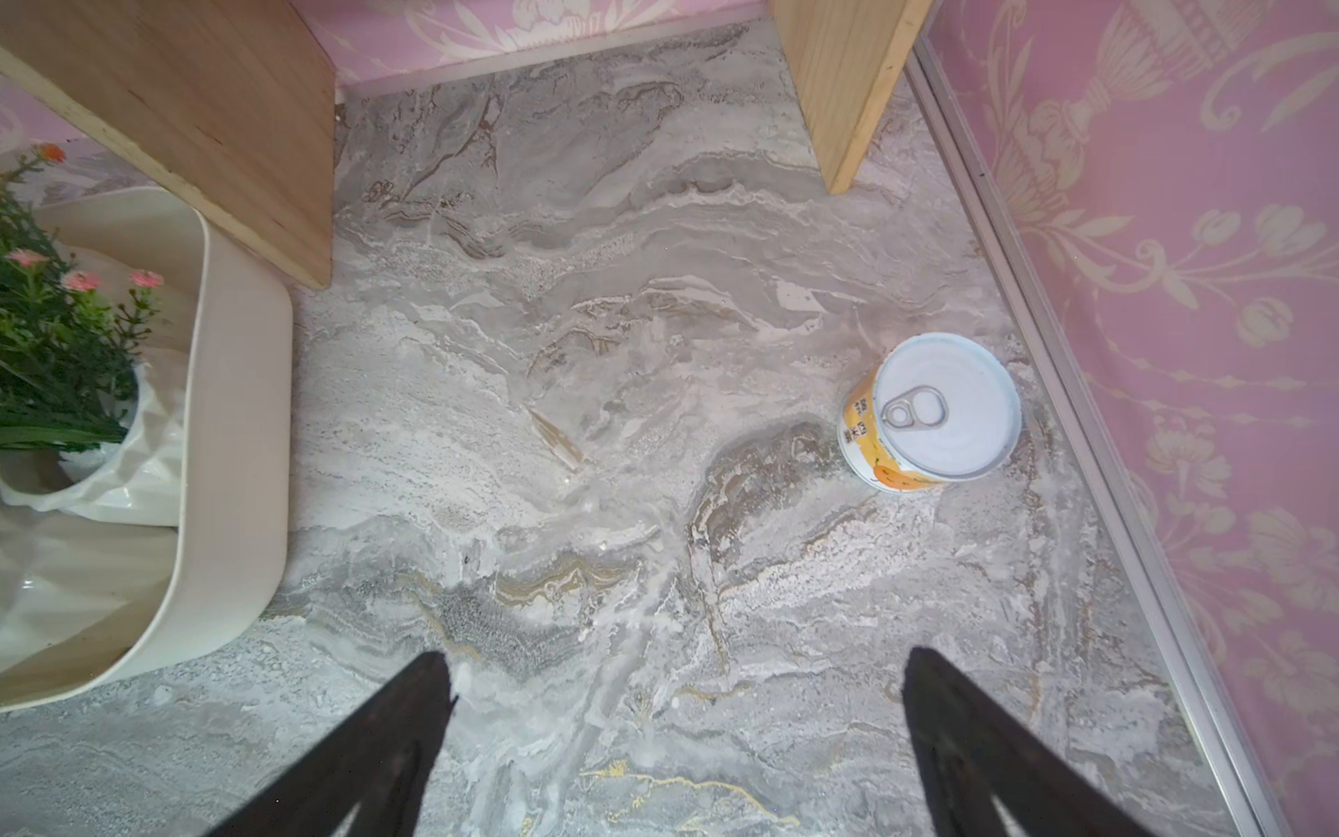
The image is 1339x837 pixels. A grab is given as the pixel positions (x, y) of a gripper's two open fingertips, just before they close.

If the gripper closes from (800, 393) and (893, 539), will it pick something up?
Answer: No

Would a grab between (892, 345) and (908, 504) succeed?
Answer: Yes

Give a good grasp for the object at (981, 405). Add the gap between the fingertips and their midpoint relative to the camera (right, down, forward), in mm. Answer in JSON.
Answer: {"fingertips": [[873, 352], [966, 495]], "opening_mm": 90, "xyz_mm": [143, 5, 272]}

